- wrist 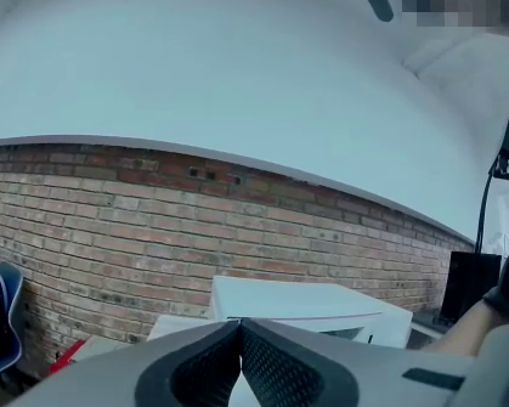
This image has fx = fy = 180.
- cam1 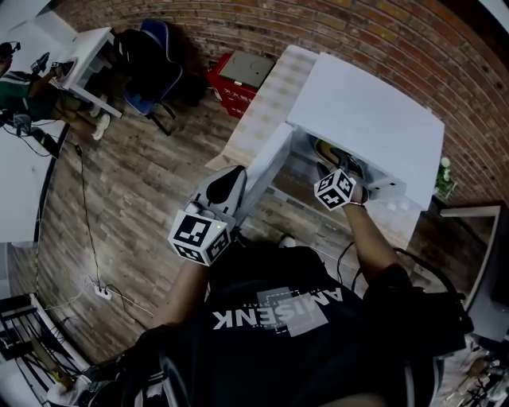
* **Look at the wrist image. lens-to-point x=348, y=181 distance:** 834mm.
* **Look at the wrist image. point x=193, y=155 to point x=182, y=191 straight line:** 161mm.
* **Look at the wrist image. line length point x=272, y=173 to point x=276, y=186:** 67mm.
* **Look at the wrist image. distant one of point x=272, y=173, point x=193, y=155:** Point x=272, y=173.
